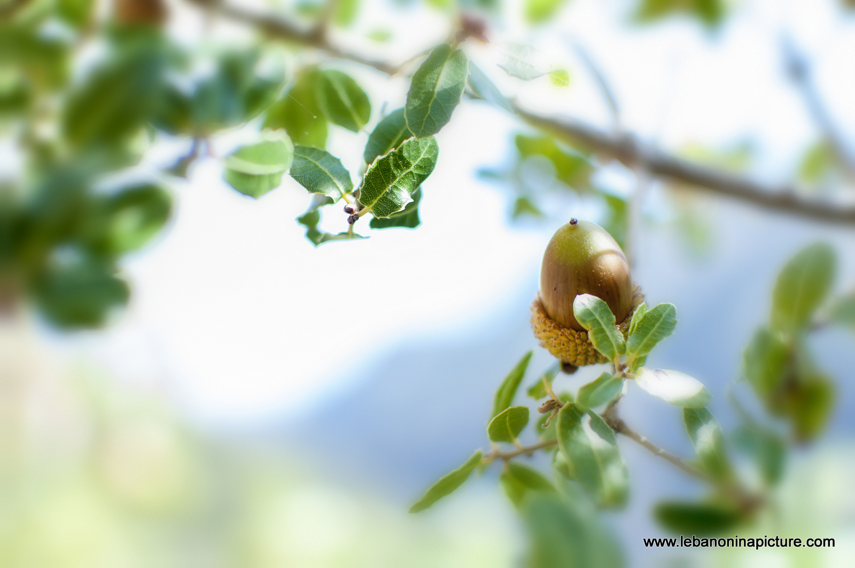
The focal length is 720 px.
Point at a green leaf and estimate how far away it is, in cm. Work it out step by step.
Location: (592, 454)
Endpoints: (566, 404), (619, 505)
Size in pixels = √((619 − 566)² + (505 − 404)²) = 114 px
Physical size ≈ 1.8 cm
Depth = focal length × physical size / size in pixels = 720 × 1.8 / 114 = 11.4 cm
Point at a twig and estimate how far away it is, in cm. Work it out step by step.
Location: (517, 451)
Endpoints: (481, 460), (558, 441)
Size in pixels = √((558 − 481)² + (460 − 441)²) = 79 px
Physical size ≈ 1.5 cm
Depth = focal length × physical size / size in pixels = 720 × 1.5 / 79 = 13.7 cm
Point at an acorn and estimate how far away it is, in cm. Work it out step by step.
Location: (575, 277)
Endpoints: (564, 363), (594, 224)
Size in pixels = √((594 − 564)² + (363 − 224)²) = 142 px
Physical size ≈ 2.8 cm
Depth = focal length × physical size / size in pixels = 720 × 2.8 / 142 = 14.2 cm
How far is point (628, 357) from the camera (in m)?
0.125
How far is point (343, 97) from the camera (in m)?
0.144
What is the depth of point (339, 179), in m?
0.120
